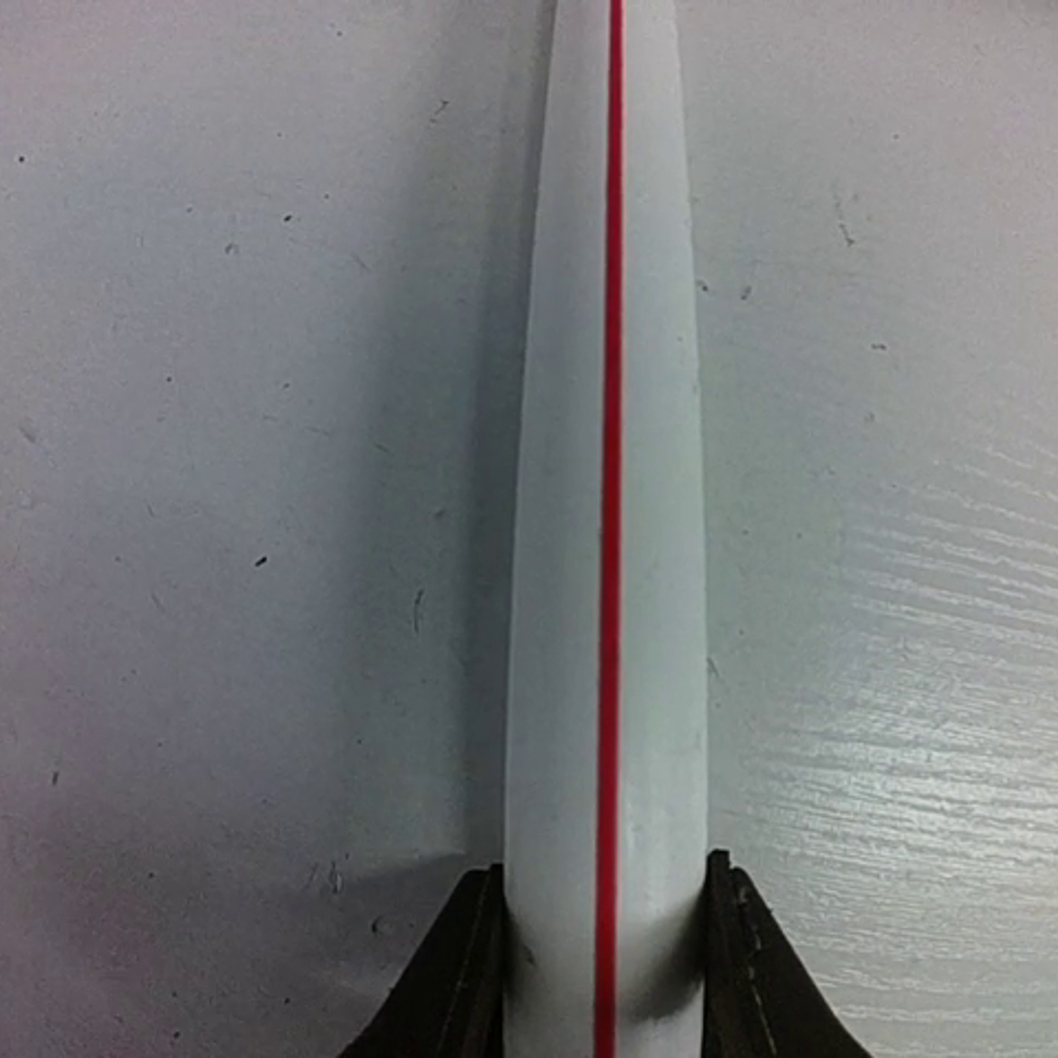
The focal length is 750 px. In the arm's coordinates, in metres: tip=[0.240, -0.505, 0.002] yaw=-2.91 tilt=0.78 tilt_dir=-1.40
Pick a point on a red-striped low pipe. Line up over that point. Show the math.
Red-striped low pipe: at (609, 792)
Spot straight below the gripper: (613, 892)
Offset right in the image ≈ 0.000 m
Offset up in the image ≈ 0.016 m
Image right, in the arm's axes = (cos(yaw), sin(yaw)) = (cos(-2.91), sin(-2.91)) = (-0.973, -0.230)
Image up, in the arm's axes = (-sin(yaw), cos(yaw)) = (0.230, -0.973)
Move = offset right * image right + offset up * image up = 0.000 * (-0.973, -0.230) + 0.016 * (0.230, -0.973) = (0.004, -0.016) m
Target = tip + move = (0.240, -0.505) + (0.004, -0.016) = (0.244, -0.521) m
Length of the move = sqrt(0.004^2 + (-0.016)^2) = 0.016 m
Lined up before moving (within 0.02 m)? 0.016 < 0.02, so yes
